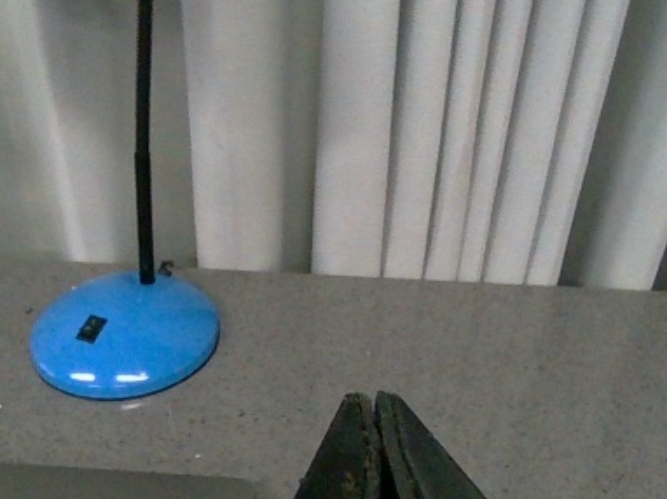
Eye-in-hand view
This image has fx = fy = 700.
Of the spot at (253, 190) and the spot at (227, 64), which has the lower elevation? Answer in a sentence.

The one that's lower is the spot at (253, 190).

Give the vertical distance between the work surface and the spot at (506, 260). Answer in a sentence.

The spot at (506, 260) is 0.024 meters above the work surface.

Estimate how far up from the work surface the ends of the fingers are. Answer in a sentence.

The tool tip's height over the work surface is 0.264 meters.

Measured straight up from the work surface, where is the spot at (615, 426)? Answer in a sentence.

Measured up from the work surface, the spot at (615, 426) is at 0.000 meters.

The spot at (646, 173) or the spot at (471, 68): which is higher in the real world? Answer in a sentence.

Of the spot at (646, 173) and the spot at (471, 68), the spot at (471, 68) is higher.

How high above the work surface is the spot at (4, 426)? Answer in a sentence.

Relative to the work surface, the height of the spot at (4, 426) is 0.000 meters.

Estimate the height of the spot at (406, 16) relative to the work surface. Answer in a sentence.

Relative to the work surface, the height of the spot at (406, 16) is 0.227 meters.

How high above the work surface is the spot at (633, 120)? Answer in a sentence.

The spot at (633, 120) is 0.145 meters above the work surface.

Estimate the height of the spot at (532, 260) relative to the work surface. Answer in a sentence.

The spot at (532, 260) is 0.023 meters above the work surface.

